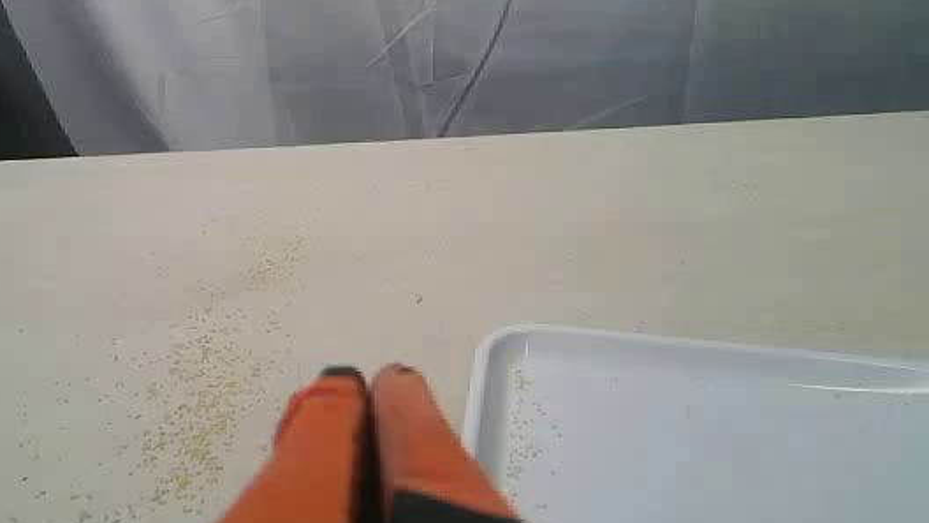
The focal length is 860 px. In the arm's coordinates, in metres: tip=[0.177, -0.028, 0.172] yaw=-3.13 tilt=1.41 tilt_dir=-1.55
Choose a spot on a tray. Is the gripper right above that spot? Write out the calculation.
Tray: at (718, 483)
Spot straight below the gripper: below the image
Offset right in the image ≈ 0.144 m
Offset up in the image ≈ 0.170 m
Image right, in the arm's axes = (cos(yaw), sin(yaw)) = (cos(-3.13), sin(-3.13)) = (-1.000, -0.012)
Image up, in the arm's axes = (-sin(yaw), cos(yaw)) = (0.012, -1.000)
Move = offset right × image right + offset up × image up = 0.144 × (-1.000, -0.012) + 0.170 × (0.012, -1.000) = (-0.142, -0.172) m
New position = tip + move = (0.177, -0.028) + (-0.142, -0.172) = (0.035, -0.200) m
Distance to move = √((-0.142)² + (-0.172)²) = 0.223 m
Lined up (within 0.02 m)? 0.223 ≥ 0.02, so no
